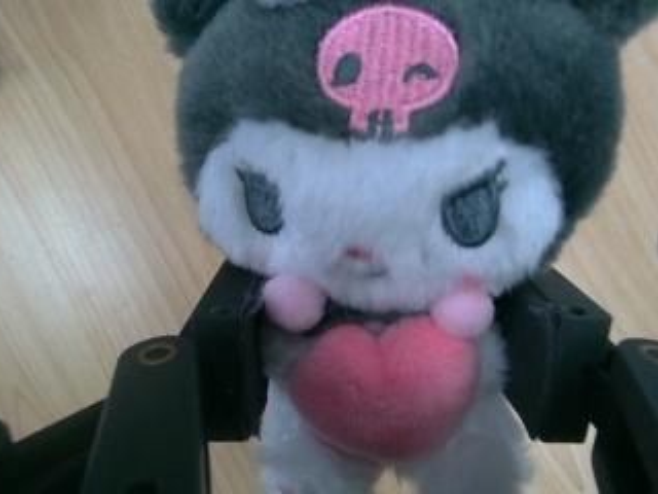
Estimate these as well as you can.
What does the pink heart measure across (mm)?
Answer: Approx. 20 mm
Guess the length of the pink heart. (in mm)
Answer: Approx. 32 mm
